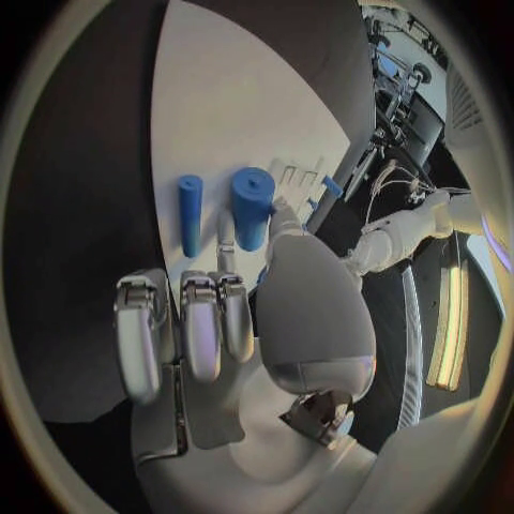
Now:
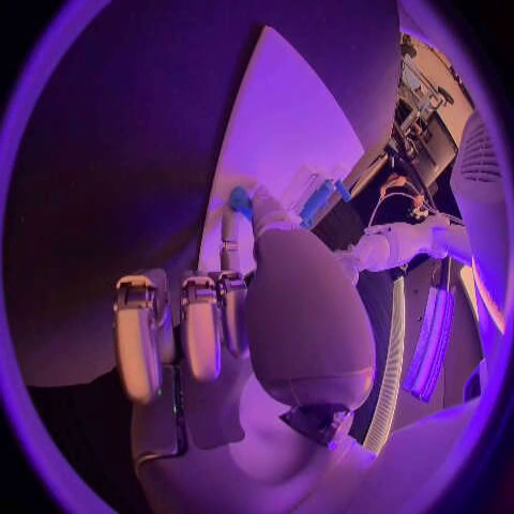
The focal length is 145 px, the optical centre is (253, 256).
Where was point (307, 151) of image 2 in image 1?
[275, 141]
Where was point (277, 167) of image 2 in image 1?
[238, 165]
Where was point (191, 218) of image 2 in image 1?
[143, 244]
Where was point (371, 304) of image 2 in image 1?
[381, 302]
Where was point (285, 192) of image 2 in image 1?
hidden
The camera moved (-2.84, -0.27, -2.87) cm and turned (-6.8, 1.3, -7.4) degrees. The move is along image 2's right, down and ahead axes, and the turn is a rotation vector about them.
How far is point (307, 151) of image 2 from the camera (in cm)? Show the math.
In image 1: (275, 141)
Lens distortion: too large to triangulate
Depth ≈ 13.0 cm
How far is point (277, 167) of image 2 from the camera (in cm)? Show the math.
In image 1: (238, 165)
Lens distortion: too large to triangulate
Depth ≈ 12.4 cm
